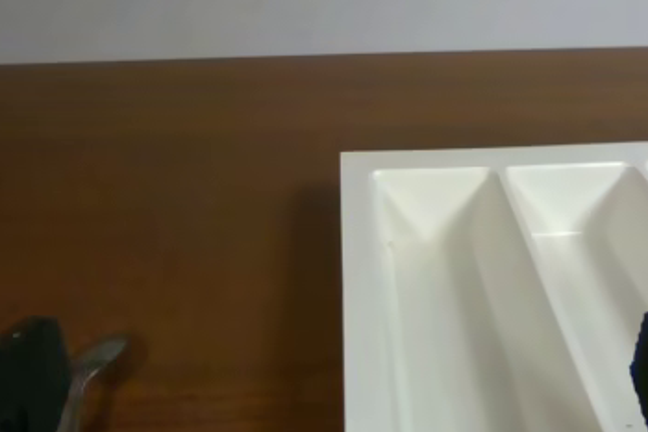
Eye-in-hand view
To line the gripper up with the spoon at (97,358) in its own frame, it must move 0.155 m down.
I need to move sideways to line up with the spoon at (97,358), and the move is 0.126 m to the left.
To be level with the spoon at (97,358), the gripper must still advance 0.142 m.
